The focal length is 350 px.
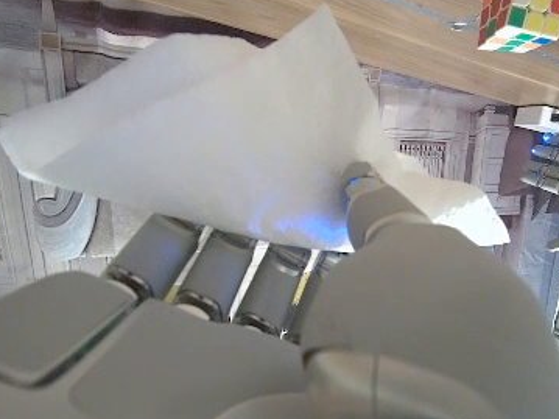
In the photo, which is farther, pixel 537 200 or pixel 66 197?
pixel 537 200

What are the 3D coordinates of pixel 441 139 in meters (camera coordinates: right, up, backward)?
(0.400, 0.157, -0.838)

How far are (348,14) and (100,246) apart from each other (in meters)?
0.572

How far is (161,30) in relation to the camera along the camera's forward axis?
0.649 meters

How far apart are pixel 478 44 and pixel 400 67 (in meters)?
0.363

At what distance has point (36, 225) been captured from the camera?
2.037 feet

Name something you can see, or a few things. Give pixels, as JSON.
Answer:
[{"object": "paper towel", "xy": [215, 140]}]

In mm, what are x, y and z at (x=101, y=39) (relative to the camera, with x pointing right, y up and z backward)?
(-288, 253, -624)

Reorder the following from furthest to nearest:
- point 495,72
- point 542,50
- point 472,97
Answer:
1. point 472,97
2. point 495,72
3. point 542,50

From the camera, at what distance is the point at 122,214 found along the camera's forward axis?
681 mm

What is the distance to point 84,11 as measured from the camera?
0.614 meters

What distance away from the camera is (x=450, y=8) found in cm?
47.7

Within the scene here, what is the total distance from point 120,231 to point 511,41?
671 mm

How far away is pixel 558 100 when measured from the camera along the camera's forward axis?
0.858 meters

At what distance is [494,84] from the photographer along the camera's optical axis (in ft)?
2.556

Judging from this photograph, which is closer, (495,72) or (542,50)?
(542,50)

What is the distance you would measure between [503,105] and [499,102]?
14 mm

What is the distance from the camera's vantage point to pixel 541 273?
0.949 meters
